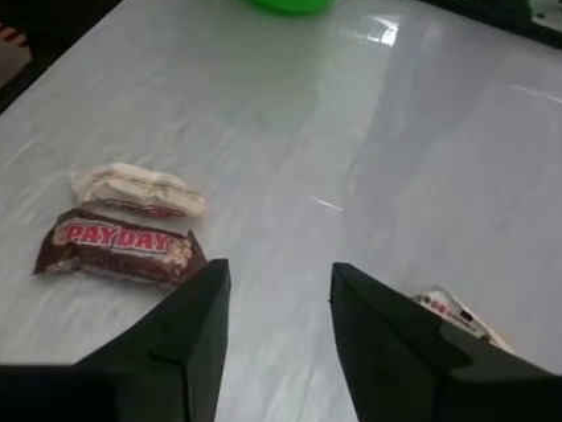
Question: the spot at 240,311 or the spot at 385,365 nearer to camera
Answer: the spot at 385,365

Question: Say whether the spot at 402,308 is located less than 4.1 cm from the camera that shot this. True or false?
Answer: false

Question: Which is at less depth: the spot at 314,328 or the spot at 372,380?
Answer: the spot at 372,380

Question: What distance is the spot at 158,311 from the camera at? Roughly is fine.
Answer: 7 cm

